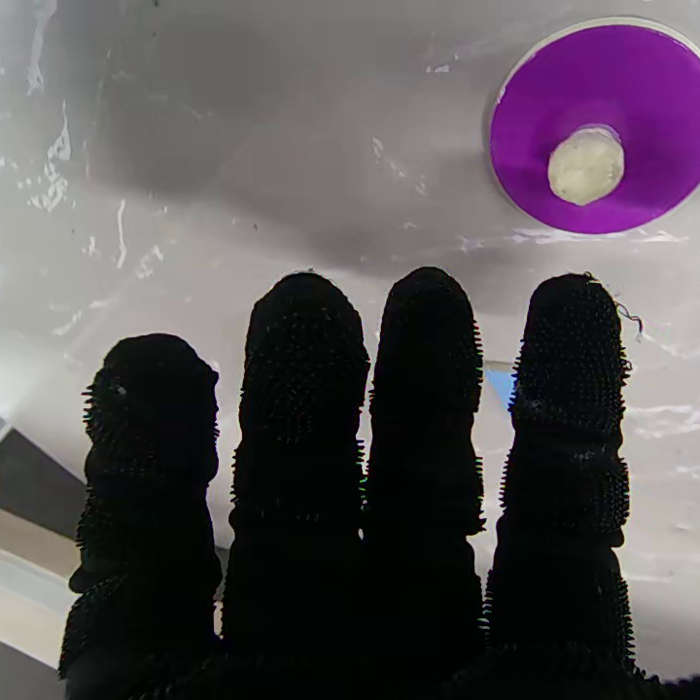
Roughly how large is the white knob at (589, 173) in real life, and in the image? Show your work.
Actual size: about 1.3 cm
Edge pixels: (570, 136), (601, 197)
Size in the image = sqrt((601 - 570)^2 + (197 - 136)^2) = 68 px
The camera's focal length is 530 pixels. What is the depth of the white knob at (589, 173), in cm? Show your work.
Distance from the camera = focal length * actual size / size in the image = 530 * 1.3 / 68 = 10.1 cm
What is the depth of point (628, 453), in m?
0.185
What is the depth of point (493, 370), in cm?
17.2
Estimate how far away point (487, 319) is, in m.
0.155
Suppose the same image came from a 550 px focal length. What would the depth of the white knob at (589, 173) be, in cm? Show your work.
Distance from the camera = focal length * actual size / size in the image = 550 * 1.3 / 68 = 10.5 cm
